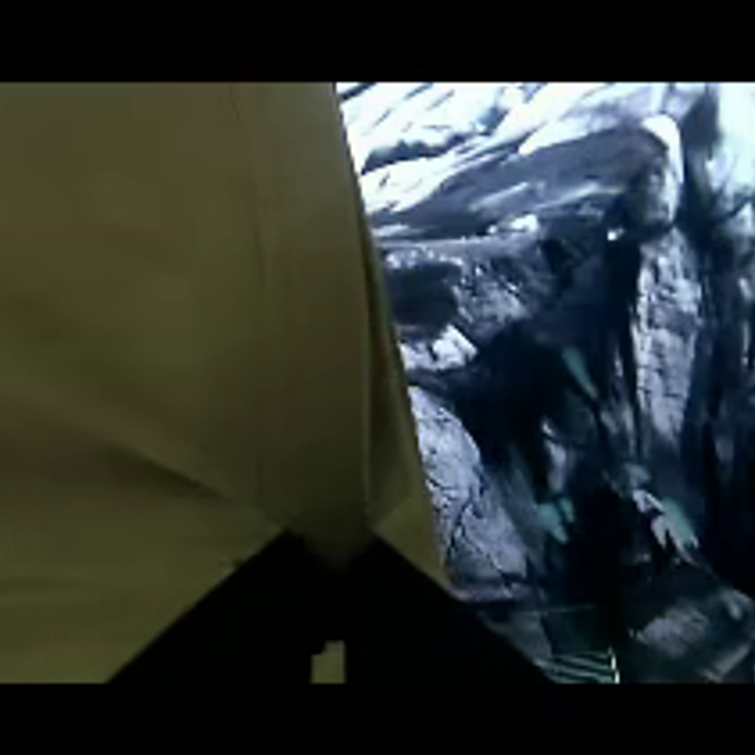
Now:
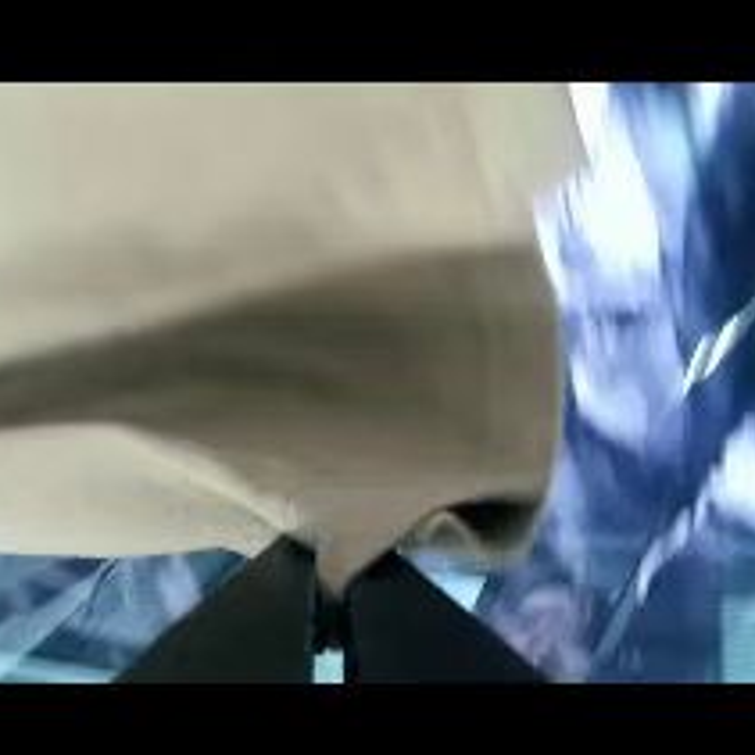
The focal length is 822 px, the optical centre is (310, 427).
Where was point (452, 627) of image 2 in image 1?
on the gripper
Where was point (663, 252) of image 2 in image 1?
[529, 559]
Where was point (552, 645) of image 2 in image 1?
out of view
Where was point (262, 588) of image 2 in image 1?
on the gripper
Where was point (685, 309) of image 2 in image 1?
[548, 598]
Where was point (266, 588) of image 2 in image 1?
on the gripper
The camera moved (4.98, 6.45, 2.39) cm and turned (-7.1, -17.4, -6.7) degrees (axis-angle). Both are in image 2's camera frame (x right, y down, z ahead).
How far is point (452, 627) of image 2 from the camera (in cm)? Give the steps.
Match in image 1: it moves with the camera, so can't triangulate
Depth by eye ≈ 11.3 cm
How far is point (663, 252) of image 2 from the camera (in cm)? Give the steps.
Match in image 1: (529, 559)
Lens distortion: small
With the camera's turn undone = (529, 559) rotated by (7.1, 17.4, 6.7) degrees = (809, 510)
Disparity in y = 510 - 252 = 258 px
Pixels from centre = 510 - 427 = 83 px
Depth = (focal length × move down - pixels from centre × move ahead) / disparity = (822 × 6.45 - 83 × 2.39) / 258 = (5301.9 - 198.37) / 258 = 5103.53 / 258 = 19.8 cm
